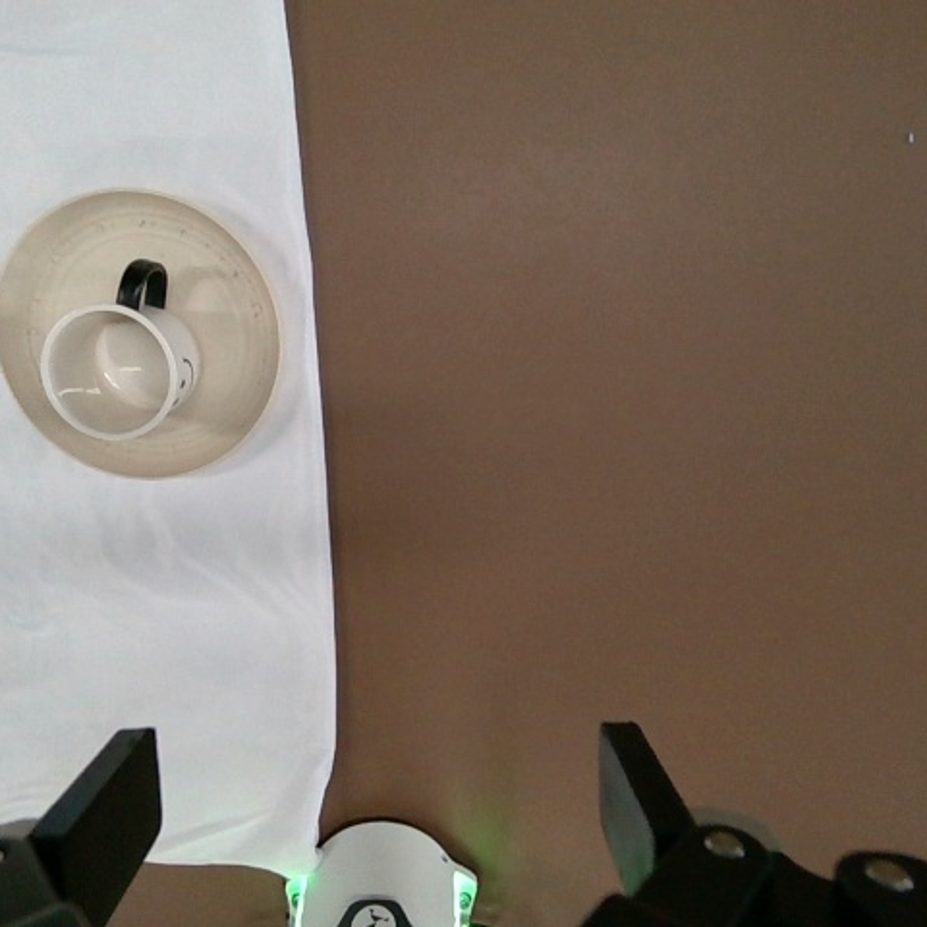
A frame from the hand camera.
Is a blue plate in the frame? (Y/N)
N
Where in the image do you see the gray plate, and how far from the camera (in mm)?
column 223, row 414, 611 mm
